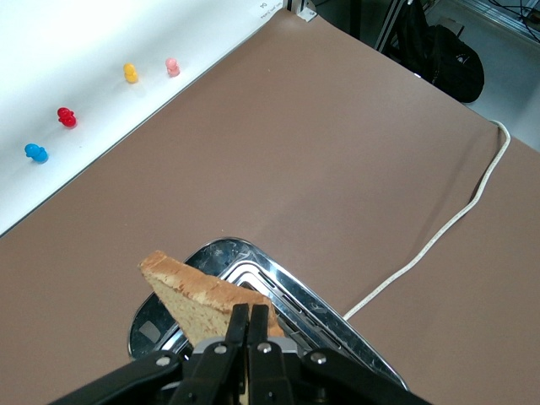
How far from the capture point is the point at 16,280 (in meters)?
0.46

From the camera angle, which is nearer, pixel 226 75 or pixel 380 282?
pixel 380 282

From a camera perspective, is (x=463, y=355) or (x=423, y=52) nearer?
(x=463, y=355)

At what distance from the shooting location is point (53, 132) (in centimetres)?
56.5

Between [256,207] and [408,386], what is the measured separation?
0.33 m

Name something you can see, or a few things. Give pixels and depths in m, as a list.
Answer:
- cream toaster (291, 291): 0.298 m
- brown bread (196, 294): 0.179 m

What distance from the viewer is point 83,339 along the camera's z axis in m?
0.44

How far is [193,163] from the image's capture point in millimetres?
547

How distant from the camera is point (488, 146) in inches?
22.91

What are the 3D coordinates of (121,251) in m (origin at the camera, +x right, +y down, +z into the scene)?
(-0.223, 0.072, 0.484)

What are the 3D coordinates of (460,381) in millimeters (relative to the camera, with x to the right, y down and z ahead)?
(253, 239, 435)

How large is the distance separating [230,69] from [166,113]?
15.3cm

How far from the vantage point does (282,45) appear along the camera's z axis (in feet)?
2.15

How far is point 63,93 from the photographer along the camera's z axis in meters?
0.60

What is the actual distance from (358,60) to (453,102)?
0.20 meters

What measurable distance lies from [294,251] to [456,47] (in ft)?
4.33

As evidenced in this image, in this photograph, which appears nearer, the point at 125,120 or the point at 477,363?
the point at 477,363

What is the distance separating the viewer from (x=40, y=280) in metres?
0.46
